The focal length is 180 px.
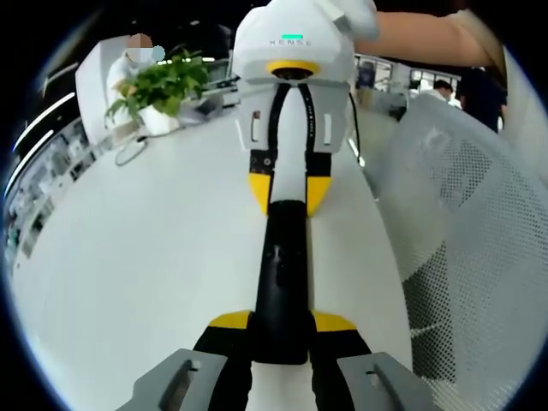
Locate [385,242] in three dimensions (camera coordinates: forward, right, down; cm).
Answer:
(16.4, 10.4, 2.2)

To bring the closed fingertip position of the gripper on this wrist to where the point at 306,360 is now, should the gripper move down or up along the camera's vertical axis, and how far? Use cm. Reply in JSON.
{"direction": "down", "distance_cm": 4.1}

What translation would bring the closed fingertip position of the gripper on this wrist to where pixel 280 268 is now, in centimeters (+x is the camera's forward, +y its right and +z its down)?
(1.0, 0.0, -1.5)

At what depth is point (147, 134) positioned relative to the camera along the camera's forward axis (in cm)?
52.4

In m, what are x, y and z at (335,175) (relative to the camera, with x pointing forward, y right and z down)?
(0.245, 0.073, -0.065)

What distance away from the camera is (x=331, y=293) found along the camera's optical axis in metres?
0.135

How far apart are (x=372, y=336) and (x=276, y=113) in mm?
199

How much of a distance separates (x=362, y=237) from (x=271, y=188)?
0.104 m

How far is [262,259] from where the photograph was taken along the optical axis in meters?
0.149

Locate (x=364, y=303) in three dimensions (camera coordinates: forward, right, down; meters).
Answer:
(0.126, 0.065, 0.067)

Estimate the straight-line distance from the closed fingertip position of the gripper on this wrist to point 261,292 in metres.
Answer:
0.014

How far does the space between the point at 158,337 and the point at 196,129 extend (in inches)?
21.10

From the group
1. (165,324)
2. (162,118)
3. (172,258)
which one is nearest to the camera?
(165,324)

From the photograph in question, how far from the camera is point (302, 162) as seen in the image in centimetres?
27.1

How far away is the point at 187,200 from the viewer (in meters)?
0.221

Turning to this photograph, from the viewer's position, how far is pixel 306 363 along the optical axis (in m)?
0.095

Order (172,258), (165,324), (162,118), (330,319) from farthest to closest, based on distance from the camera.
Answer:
(162,118)
(172,258)
(165,324)
(330,319)

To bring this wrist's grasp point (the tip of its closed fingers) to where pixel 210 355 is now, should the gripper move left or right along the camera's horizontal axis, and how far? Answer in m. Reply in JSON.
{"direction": "left", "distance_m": 0.026}

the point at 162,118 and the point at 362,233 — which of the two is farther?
the point at 162,118

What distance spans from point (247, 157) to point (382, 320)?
0.296 metres

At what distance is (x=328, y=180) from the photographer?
16.5 centimetres

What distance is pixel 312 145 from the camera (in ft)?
0.484

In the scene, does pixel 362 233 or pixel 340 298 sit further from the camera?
pixel 362 233

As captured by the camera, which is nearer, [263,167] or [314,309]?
[314,309]

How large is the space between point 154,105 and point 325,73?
55.8 cm

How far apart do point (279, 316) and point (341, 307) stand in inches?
2.00

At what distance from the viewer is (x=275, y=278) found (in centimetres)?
12.9
